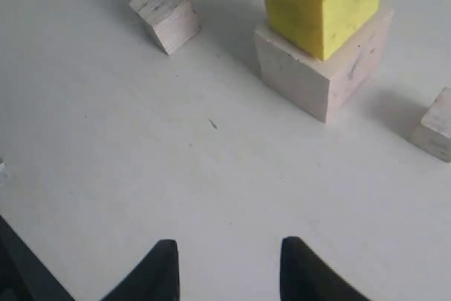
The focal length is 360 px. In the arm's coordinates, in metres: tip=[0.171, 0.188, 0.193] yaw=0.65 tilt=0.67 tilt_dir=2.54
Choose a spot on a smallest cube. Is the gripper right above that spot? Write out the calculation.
Smallest cube: at (442, 125)
Going straight down, the gripper lands at: (278, 268)
Offset right in the image ≈ 0.133 m
Offset up in the image ≈ 0.110 m
Image right, in the arm's axes = (cos(yaw), sin(yaw)) = (cos(0.65), sin(0.65)) = (0.796, 0.605)
Image up, in the arm's axes = (-sin(yaw), cos(yaw)) = (-0.605, 0.796)
Move = offset right × image right + offset up × image up = 0.133 × (0.796, 0.605) + 0.110 × (-0.605, 0.796) = (0.039, 0.168) m
New position = tip + move = (0.171, 0.188) + (0.039, 0.168) = (0.210, 0.356) m
Distance to move = √(0.039² + 0.168²) = 0.172 m
Lined up (within 0.02 m)? 0.172 ≥ 0.02, so no
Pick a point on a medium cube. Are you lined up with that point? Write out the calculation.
Medium cube: at (166, 21)
Going straight down, the gripper lands at: (278, 268)
Offset right in the image ≈ -0.110 m
Offset up in the image ≈ 0.248 m
Image right, in the arm's axes = (cos(yaw), sin(yaw)) = (cos(0.65), sin(0.65)) = (0.796, 0.605)
Image up, in the arm's axes = (-sin(yaw), cos(yaw)) = (-0.605, 0.796)
Move = offset right × image right + offset up × image up = -0.110 × (0.796, 0.605) + 0.248 × (-0.605, 0.796) = (-0.238, 0.131) m
New position = tip + move = (0.171, 0.188) + (-0.238, 0.131) = (-0.067, 0.319) m
Distance to move = √((-0.238)² + 0.131²) = 0.272 m
Lined up (within 0.02 m)? 0.272 ≥ 0.02, so no
